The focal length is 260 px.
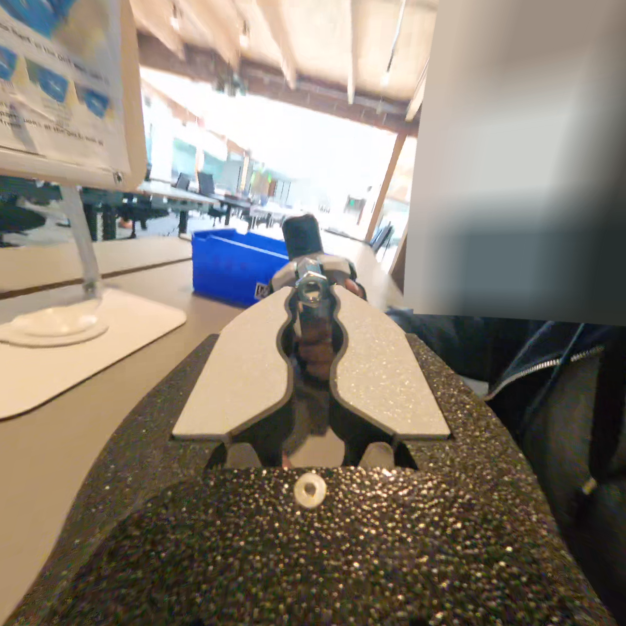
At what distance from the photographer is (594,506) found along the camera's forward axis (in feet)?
0.65

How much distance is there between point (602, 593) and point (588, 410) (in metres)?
0.12

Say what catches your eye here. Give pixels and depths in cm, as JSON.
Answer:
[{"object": "nut", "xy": [311, 290], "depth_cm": 13.4}, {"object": "blue bin", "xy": [233, 267], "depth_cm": 44.5}]

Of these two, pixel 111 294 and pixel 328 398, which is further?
pixel 111 294

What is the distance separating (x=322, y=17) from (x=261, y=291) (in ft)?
17.20

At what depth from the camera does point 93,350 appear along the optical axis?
0.26m

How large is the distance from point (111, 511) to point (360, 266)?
1.29 metres

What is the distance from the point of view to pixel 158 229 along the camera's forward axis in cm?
372.2

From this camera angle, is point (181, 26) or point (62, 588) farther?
point (181, 26)

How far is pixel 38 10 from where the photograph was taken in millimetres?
230

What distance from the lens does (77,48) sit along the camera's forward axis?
10.35 inches

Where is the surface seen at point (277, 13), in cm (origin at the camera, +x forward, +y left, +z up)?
(385.7, 51.5, 440.2)

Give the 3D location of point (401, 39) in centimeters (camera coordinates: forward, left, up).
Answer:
(369.7, -125.1, 385.3)

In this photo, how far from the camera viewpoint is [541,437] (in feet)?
0.81

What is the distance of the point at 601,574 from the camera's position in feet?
0.59

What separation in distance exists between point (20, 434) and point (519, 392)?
429 millimetres

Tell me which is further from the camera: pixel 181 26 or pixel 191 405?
pixel 181 26

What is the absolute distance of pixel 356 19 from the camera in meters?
3.55
